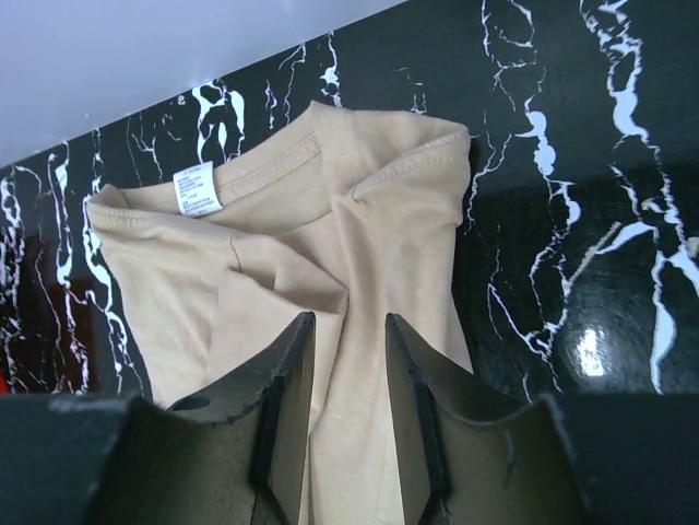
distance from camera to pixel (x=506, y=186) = 20 cm.
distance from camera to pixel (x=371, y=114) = 21 cm.
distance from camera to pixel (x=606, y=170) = 18 cm.
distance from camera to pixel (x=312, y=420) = 23 cm.
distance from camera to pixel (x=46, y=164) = 34 cm.
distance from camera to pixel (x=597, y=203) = 18 cm.
